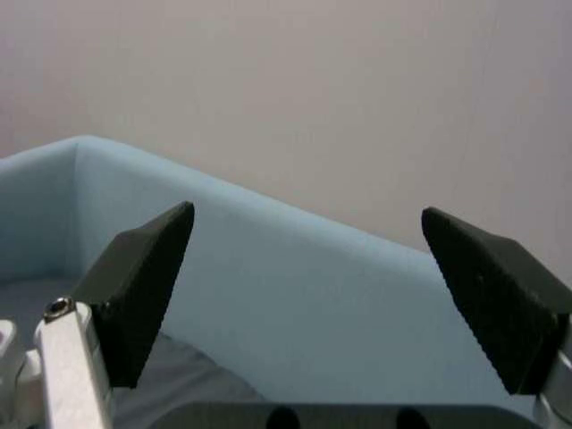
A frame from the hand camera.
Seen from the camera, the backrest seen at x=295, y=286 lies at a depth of 385 mm.
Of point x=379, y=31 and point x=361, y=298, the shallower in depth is point x=361, y=298.
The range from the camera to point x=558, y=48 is 363 mm.
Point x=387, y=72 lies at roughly 429 mm from the camera.
